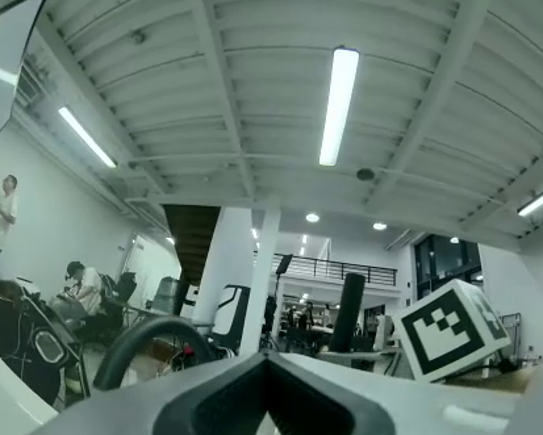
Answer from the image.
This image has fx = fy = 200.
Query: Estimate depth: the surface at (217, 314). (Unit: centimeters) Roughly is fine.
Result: 280 centimeters
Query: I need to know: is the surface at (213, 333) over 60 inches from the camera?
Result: yes
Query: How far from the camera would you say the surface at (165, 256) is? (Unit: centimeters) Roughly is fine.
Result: 452 centimeters
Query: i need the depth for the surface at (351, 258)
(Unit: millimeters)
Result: 5987 millimeters
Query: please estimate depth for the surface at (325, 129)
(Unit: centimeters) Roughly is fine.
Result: 179 centimeters
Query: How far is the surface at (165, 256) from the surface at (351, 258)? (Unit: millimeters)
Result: 5459 millimeters
